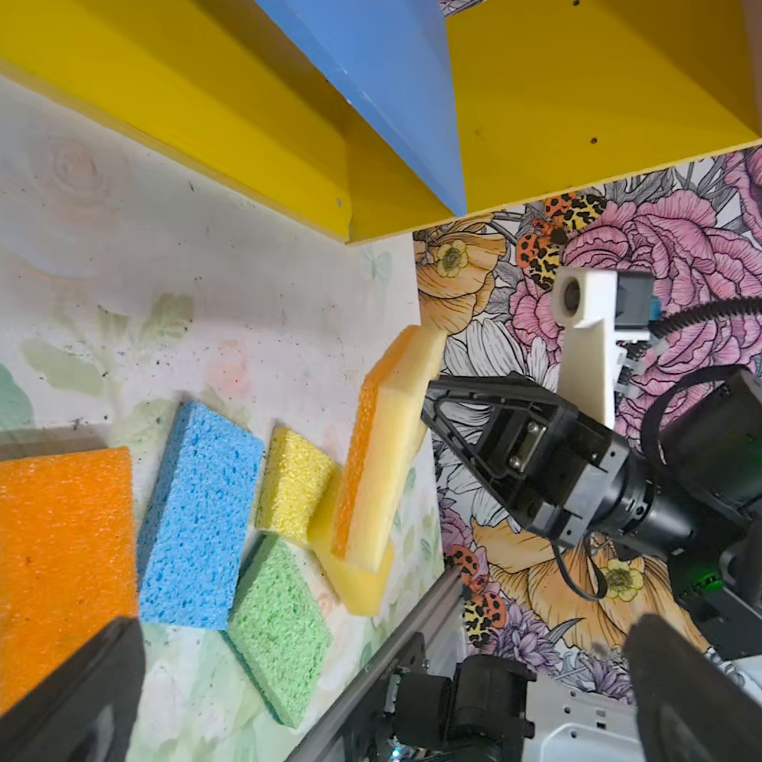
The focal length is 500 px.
Prompt: If air were blown at the orange rectangular sponge at (x=48, y=511) from the photo's middle outward, which way would the orange rectangular sponge at (x=48, y=511) be pushed, right or left?
Response: Left.

Prompt: If the image were wrongly displayed as its mirror image, which way would one look from the green sponge at (x=280, y=634) to find the orange rectangular sponge at (x=48, y=511), left or right?
Response: Right.

Prompt: A vertical line sweeps across the photo from left to right. Which does it reach last, the blue sponge at (x=201, y=505) or the pale tan sponge at (x=388, y=431)?
Response: The pale tan sponge.

Prompt: Suppose the blue sponge at (x=201, y=505) stays put and the pale tan sponge at (x=388, y=431) gets nudged away from it. Seen from the camera, does the pale tan sponge at (x=388, y=431) slide right or left?
Response: Right.

